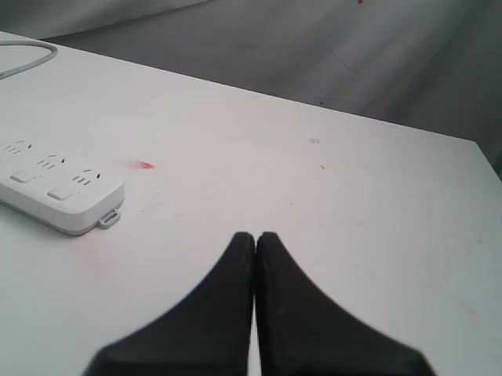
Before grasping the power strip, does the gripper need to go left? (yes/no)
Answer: yes
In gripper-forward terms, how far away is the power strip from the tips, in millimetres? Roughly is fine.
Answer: 221
